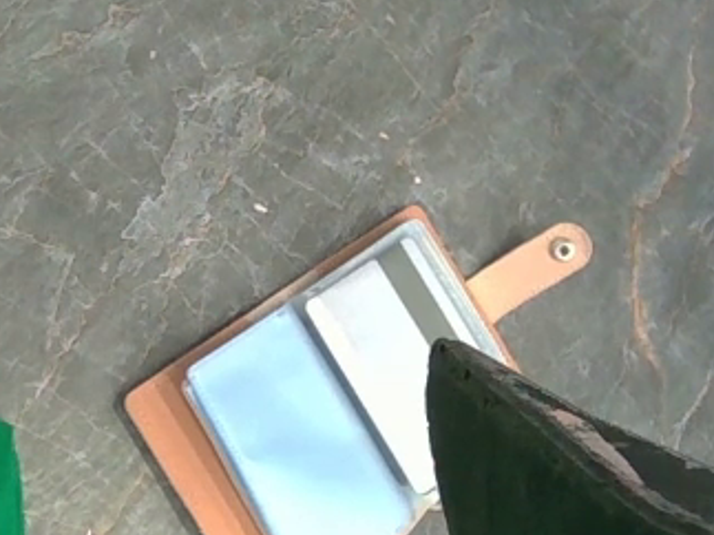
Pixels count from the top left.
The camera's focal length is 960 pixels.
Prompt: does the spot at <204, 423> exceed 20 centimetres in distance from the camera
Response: yes

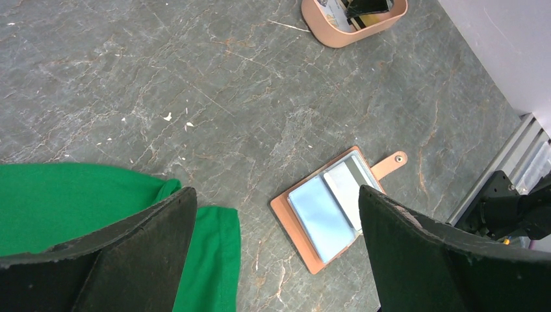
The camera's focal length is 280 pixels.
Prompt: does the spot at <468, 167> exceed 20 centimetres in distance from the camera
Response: yes

